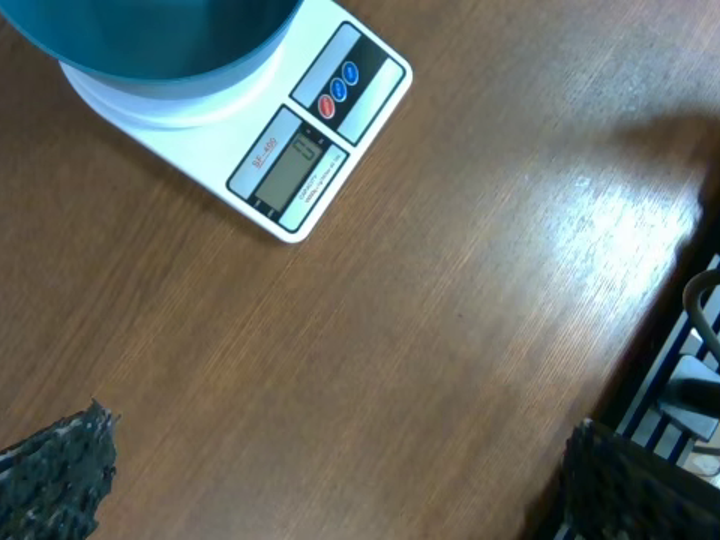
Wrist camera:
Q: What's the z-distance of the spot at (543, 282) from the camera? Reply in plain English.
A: Depth: 0.368 m.
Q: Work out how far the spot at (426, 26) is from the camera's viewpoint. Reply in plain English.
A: It's 0.362 m away.
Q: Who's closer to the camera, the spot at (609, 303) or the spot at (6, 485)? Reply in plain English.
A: The spot at (6, 485).
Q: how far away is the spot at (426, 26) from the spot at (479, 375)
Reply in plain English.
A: I get 0.261 m.
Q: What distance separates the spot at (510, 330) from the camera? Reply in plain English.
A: The camera is 0.362 m from the spot at (510, 330).
